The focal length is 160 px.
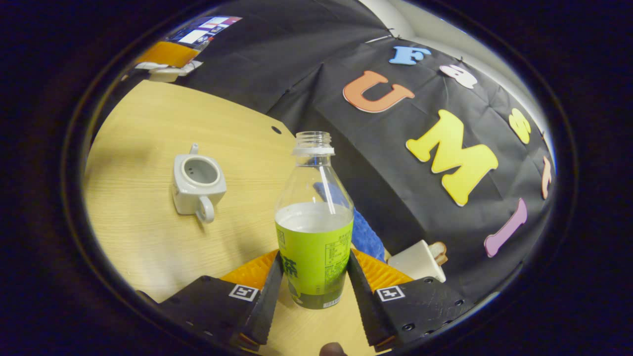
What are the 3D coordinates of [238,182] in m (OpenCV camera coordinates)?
(-0.165, 0.001, 0.301)

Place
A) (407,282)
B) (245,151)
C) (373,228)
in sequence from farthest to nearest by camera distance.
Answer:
1. (373,228)
2. (245,151)
3. (407,282)

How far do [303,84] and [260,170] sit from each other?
84.5cm

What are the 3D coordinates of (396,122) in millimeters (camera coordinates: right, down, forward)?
(341, -293, 577)

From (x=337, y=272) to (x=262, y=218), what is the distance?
0.21 metres

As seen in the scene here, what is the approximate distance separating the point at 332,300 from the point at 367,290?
77 mm

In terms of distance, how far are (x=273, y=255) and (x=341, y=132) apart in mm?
676

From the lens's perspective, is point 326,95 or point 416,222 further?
point 326,95

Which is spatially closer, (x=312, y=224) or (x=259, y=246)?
(x=312, y=224)

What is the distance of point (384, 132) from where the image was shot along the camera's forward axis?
598 millimetres

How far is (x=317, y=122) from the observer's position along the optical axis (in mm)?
765

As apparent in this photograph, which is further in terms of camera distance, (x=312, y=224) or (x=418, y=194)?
(x=418, y=194)

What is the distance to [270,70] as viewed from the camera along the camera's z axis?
0.68 m

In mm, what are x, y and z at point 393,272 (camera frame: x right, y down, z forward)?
(54, 72, 85)

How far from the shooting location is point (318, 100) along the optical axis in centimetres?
78.4

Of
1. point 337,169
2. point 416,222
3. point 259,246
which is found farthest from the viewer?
point 337,169

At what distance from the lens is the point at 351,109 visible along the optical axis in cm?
68.5

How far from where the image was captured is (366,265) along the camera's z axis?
0.335ft

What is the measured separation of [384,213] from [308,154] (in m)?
0.54

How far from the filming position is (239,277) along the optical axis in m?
0.08

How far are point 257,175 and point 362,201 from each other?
0.42 m

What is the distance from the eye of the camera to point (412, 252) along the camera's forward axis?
39.9 cm

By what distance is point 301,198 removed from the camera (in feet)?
0.34
